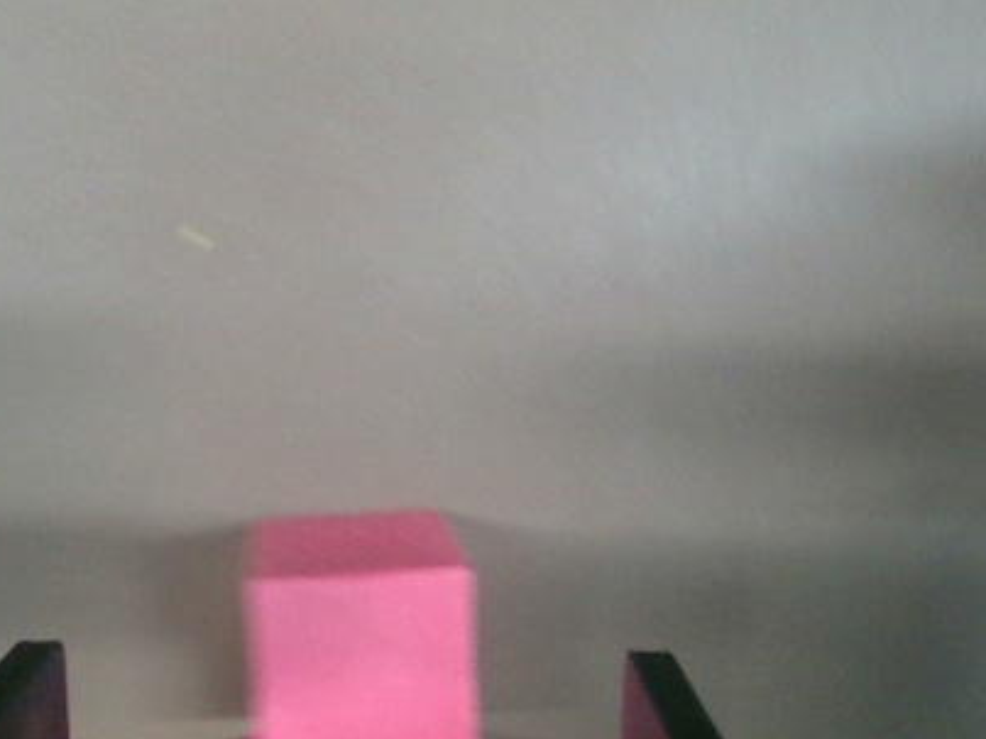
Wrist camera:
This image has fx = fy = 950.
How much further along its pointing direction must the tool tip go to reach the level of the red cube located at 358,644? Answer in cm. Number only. 8.1
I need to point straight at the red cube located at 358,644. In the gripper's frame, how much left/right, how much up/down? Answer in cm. left: 0.2; down: 2.4
